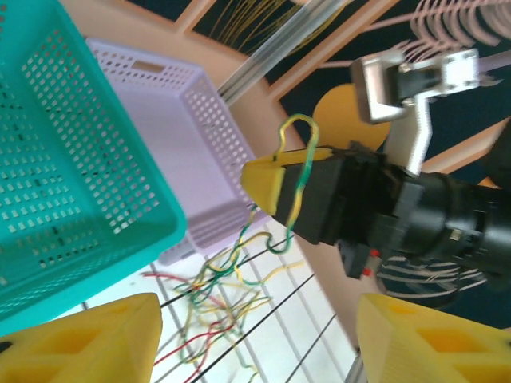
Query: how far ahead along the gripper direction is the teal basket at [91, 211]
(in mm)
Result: The teal basket at [91, 211]: 271 millimetres.
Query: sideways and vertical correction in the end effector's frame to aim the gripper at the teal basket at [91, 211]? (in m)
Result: Move the gripper 0.206 metres left and 0.123 metres down.
